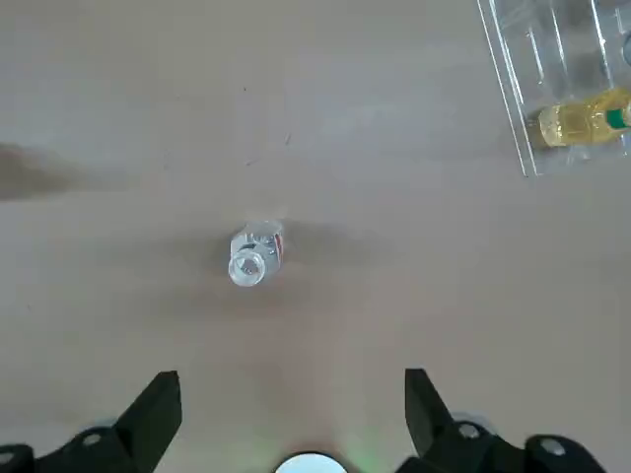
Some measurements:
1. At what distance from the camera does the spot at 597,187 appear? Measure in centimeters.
Estimated at 60.3cm.
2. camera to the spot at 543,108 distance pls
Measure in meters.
Around 0.578m.
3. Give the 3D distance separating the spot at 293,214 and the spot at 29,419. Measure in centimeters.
Around 60.6cm.
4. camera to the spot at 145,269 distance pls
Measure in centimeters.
That's 63.3cm.
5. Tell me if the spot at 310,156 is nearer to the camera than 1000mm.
yes
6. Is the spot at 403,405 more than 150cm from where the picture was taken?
no
